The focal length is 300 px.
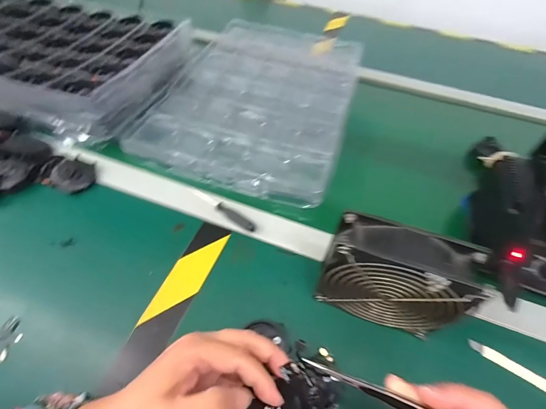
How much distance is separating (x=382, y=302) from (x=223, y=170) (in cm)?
27.0

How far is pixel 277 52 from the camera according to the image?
2.058 ft

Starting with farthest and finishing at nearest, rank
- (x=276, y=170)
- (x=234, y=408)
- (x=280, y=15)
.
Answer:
(x=280, y=15) → (x=276, y=170) → (x=234, y=408)

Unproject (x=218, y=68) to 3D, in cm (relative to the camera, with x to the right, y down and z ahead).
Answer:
(-10.9, -27.4, 59.7)

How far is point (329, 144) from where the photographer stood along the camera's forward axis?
0.459 m

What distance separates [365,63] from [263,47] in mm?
388

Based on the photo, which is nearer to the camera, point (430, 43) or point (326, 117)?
point (326, 117)

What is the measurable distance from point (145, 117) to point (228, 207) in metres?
0.234

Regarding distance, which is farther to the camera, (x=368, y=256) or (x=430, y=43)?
(x=430, y=43)

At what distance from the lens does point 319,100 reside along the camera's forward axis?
543 millimetres

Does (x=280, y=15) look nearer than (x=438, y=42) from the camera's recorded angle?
No

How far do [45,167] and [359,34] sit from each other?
2.664ft

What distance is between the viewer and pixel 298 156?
1.454ft

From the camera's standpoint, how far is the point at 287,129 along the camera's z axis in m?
0.480

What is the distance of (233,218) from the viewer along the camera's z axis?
1.235 ft

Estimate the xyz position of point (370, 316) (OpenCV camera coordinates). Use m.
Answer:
(0.098, 0.113, 0.298)

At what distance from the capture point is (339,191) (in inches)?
26.87

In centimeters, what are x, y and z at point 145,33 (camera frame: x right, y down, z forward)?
(-24.2, -32.3, 56.1)

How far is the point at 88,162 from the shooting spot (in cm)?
41.8

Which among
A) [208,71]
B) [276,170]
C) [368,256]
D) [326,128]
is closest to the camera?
[368,256]

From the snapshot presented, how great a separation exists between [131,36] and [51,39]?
0.516 ft

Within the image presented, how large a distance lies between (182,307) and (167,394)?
0.134 m

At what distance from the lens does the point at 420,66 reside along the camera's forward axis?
2.813ft
